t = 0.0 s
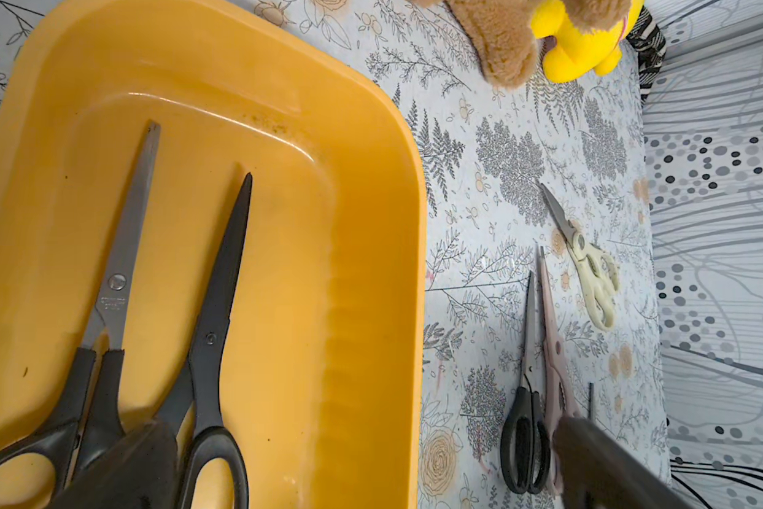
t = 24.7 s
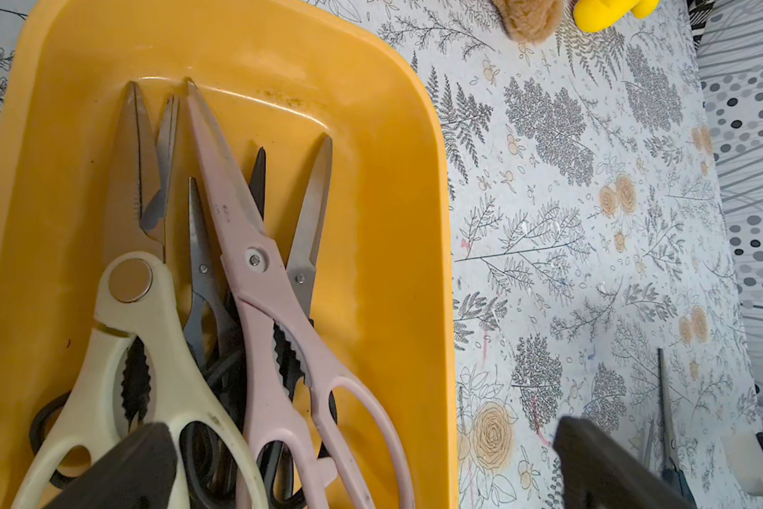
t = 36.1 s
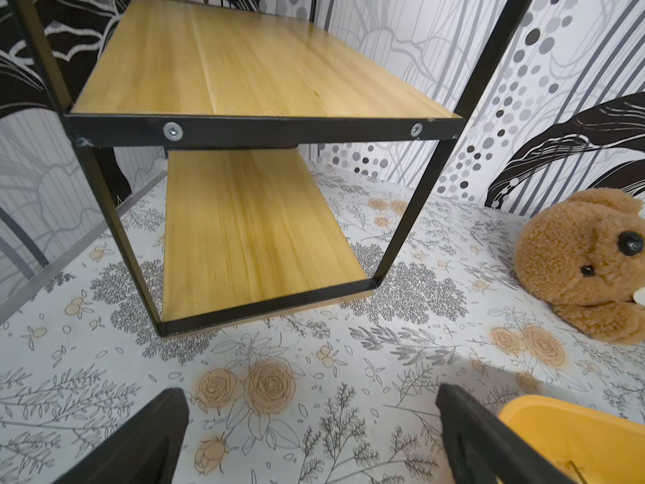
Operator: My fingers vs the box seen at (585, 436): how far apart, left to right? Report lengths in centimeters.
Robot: 18.3 centimeters to the right
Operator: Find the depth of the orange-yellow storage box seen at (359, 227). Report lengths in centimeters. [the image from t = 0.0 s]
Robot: 23.1 centimeters
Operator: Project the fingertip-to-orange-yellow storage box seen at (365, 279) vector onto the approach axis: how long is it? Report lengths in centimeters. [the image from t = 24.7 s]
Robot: 12.5 centimeters
